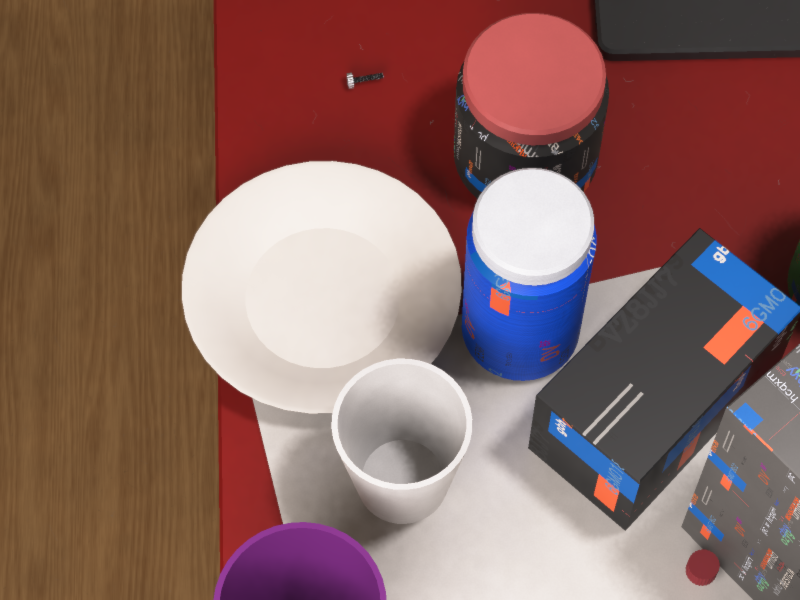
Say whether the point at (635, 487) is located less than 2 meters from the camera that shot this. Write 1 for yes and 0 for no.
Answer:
1
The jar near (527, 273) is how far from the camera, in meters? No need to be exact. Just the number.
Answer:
1.00
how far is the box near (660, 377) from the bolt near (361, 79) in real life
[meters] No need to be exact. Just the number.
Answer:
0.28
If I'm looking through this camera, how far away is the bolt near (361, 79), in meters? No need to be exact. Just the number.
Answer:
1.20
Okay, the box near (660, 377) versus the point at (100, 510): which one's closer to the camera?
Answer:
box near (660, 377)
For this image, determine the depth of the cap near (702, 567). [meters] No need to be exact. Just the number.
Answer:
1.06
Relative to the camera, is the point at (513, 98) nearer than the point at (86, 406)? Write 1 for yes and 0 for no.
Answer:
1
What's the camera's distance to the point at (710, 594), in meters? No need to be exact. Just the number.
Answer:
1.07
